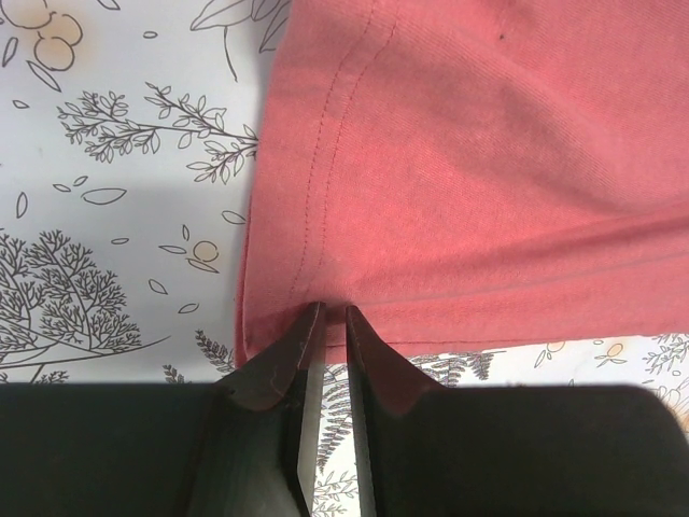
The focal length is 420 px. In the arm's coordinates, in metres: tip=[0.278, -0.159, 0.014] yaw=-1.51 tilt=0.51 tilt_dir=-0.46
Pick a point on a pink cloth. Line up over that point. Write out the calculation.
Pink cloth: pixel (472, 177)
Where the gripper would land: (330, 310)
Error right in the picture ≈ 0.048 m
Error up in the picture ≈ 0.046 m
Picture right, in the arm's axes = (cos(yaw), sin(yaw)) = (cos(-1.51), sin(-1.51)) = (0.061, -0.998)
Picture up, in the arm's axes = (-sin(yaw), cos(yaw)) = (0.998, 0.061)
Move = error right × picture right + error up × picture up = 0.048 × (0.061, -0.998) + 0.046 × (0.998, 0.061) = (0.049, -0.045) m
New position = tip + move = (0.278, -0.159) + (0.049, -0.045) = (0.327, -0.204) m
Length of the move = √(0.049² + (-0.045)²) = 0.067 m
Lined up to begin with (within 0.02 m)? 0.067 ≥ 0.02, so no
